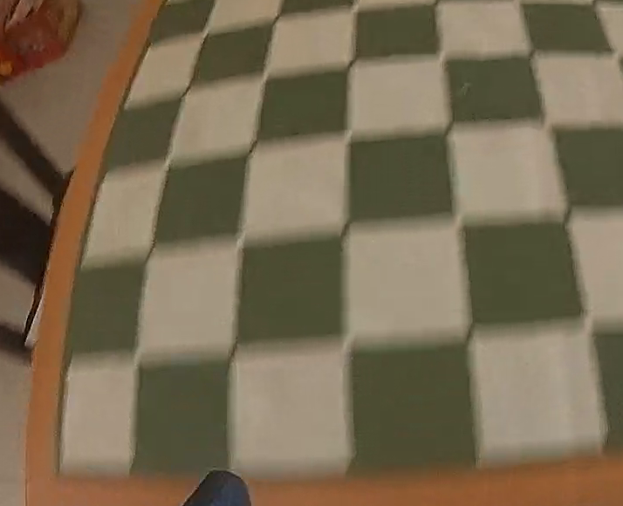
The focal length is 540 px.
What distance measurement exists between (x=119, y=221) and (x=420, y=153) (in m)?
0.252

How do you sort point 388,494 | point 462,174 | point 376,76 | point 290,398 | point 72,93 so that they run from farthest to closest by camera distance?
point 72,93
point 376,76
point 462,174
point 290,398
point 388,494

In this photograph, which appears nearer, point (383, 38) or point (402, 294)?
point (402, 294)

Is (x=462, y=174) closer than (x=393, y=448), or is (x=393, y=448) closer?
(x=393, y=448)

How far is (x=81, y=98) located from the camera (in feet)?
5.687

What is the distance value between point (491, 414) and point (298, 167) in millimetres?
233

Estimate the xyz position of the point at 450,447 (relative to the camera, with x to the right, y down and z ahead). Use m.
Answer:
(0.080, 0.115, 0.295)

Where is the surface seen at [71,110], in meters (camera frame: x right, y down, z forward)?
(-0.869, -0.506, 1.716)

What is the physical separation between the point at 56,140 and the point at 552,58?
1669 millimetres

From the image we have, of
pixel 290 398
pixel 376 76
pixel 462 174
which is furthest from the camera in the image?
pixel 376 76

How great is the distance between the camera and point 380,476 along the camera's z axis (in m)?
0.297

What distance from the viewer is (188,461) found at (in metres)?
0.328

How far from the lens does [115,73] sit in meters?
0.534

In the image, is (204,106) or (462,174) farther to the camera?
(204,106)

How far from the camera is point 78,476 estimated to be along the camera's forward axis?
342mm

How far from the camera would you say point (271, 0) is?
53.4 cm

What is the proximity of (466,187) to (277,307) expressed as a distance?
15.9 centimetres

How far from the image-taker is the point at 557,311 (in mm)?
318

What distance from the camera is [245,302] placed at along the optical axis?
0.371 m

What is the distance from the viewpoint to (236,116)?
1.498 feet

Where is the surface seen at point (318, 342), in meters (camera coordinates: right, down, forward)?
(0.004, 0.057, 0.345)

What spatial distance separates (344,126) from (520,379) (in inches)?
9.46

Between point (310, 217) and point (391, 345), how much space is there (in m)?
0.114
